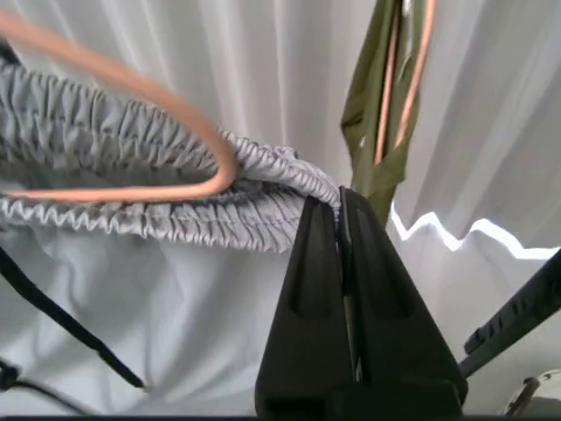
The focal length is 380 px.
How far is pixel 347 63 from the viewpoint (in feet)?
3.230

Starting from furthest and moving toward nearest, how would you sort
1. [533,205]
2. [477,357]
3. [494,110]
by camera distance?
[533,205] > [494,110] > [477,357]

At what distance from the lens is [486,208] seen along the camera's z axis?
1.159 meters

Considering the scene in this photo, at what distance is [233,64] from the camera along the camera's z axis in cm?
116.4

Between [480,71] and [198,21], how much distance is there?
79.6cm

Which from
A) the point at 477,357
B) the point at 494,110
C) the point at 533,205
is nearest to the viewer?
the point at 477,357

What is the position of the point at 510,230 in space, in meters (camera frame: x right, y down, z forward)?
(0.758, 0.067, 1.193)

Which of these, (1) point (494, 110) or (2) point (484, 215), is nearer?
(1) point (494, 110)

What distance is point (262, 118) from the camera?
1.286 m

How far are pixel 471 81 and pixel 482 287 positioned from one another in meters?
0.636

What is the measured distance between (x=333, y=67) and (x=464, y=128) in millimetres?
386

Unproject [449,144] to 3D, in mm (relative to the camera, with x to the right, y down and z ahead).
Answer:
(475, -186, 1029)

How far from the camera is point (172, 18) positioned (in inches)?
43.91

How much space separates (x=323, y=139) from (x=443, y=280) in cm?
58.7

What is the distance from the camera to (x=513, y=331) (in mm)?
445

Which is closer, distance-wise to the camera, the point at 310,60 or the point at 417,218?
the point at 310,60

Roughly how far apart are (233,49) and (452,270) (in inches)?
37.90

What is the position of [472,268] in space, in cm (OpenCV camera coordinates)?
(62.2, 18.6, 117.8)

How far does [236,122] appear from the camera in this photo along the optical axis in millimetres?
1333

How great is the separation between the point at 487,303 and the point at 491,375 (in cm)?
21.6

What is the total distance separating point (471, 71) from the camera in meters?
0.856

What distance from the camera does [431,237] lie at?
1252 mm
